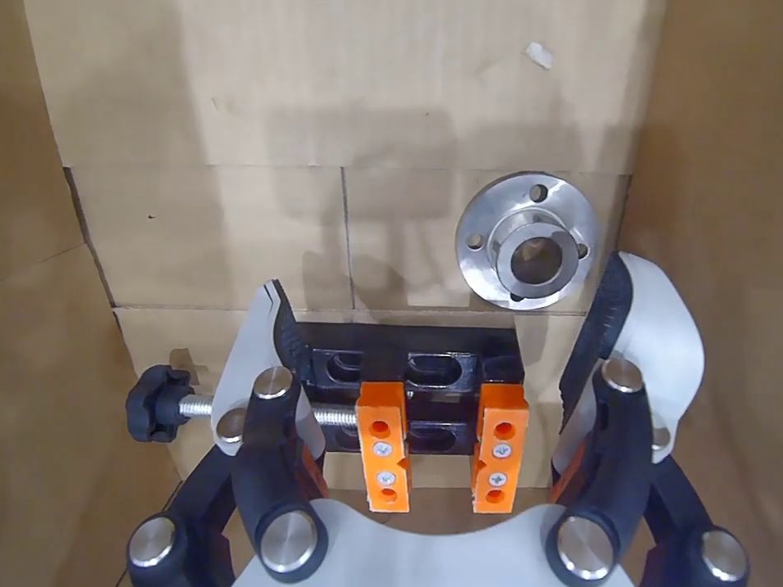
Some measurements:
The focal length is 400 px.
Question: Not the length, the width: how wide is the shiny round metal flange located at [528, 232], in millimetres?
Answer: 58 millimetres

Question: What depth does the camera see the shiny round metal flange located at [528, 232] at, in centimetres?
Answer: 14.2 centimetres

